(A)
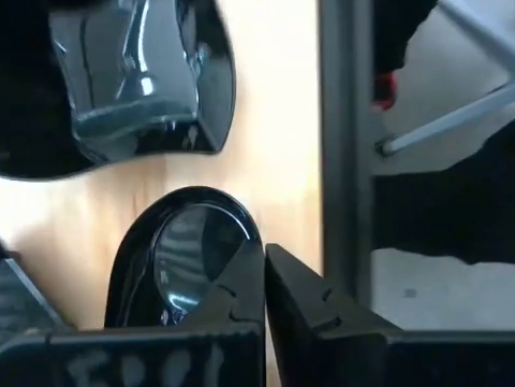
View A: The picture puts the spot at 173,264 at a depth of 5 inches.
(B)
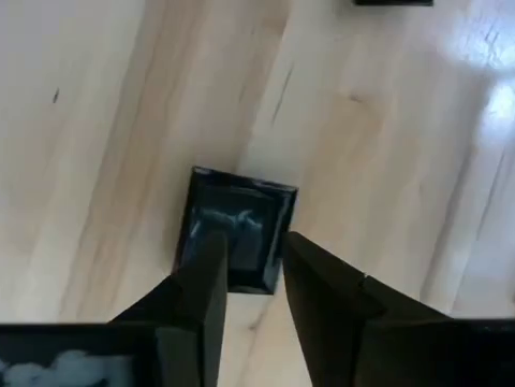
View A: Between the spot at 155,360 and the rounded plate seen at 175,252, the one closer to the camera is the spot at 155,360.
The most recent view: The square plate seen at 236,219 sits 7 inches from the camera.
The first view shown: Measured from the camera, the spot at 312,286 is 3 inches away.
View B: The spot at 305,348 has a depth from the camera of 4 inches.
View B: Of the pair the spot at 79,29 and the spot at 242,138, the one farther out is the spot at 242,138.
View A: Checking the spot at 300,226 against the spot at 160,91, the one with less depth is the spot at 160,91.
